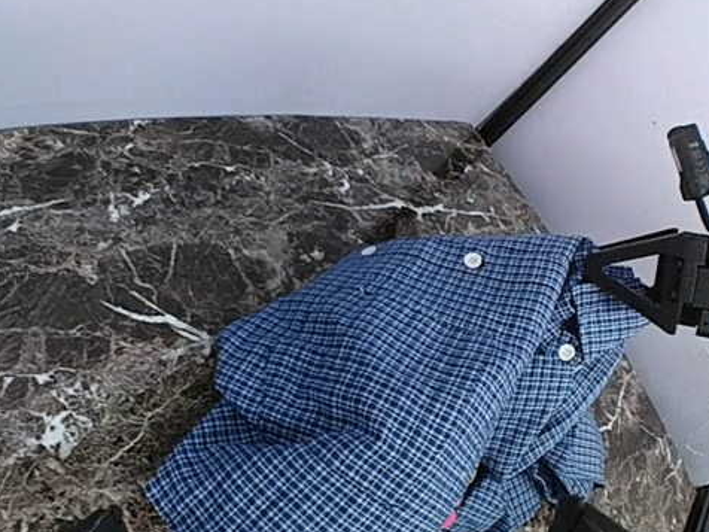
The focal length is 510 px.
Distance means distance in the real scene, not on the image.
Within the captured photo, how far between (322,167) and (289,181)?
0.05 meters

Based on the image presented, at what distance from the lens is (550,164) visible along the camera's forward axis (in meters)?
0.80

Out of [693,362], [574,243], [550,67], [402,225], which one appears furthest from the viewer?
[550,67]

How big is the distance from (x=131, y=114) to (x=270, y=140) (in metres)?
0.14

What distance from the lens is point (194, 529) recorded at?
24.7 cm

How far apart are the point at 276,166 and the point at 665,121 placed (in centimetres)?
58.3

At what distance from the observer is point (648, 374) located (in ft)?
2.38

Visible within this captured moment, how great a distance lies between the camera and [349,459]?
25.9cm

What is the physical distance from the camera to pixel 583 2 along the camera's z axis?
641 millimetres

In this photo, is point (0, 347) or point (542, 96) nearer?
point (0, 347)

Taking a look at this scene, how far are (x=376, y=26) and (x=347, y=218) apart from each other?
20.3 centimetres

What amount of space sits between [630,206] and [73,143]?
74.3 centimetres

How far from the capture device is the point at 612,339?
1.094 ft

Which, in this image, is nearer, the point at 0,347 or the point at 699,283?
the point at 0,347

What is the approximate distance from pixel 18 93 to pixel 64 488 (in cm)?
28.8

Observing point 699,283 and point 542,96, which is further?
point 542,96

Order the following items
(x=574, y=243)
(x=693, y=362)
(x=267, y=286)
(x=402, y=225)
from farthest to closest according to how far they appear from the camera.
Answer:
(x=693, y=362) > (x=402, y=225) > (x=267, y=286) > (x=574, y=243)

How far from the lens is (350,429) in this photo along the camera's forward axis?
0.28 m

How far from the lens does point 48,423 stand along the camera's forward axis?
0.25m

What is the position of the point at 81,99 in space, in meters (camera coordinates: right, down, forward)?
(-0.222, -0.139, 0.363)

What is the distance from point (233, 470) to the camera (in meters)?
0.26

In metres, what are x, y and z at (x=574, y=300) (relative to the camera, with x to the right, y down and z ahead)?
(0.153, 0.023, 0.333)

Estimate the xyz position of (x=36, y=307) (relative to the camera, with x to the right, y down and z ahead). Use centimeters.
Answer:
(-20.1, 2.6, 28.0)
